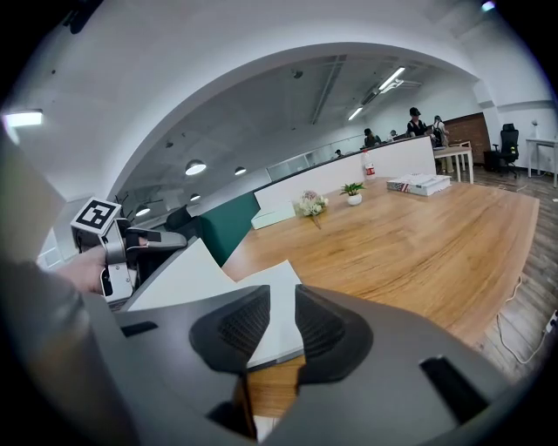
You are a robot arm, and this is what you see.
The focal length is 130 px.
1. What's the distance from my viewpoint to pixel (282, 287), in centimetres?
Roughly 23.3 centimetres.
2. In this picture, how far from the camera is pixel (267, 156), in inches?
Somewhere near 197.2 inches.
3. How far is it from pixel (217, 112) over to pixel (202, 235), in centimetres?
Roughly 323.7 centimetres in a straight line.
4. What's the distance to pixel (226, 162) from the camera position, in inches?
I'd estimate 193.1 inches.
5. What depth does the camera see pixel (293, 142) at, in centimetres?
Roughly 483.6 centimetres from the viewpoint.
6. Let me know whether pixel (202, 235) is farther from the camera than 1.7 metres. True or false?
false
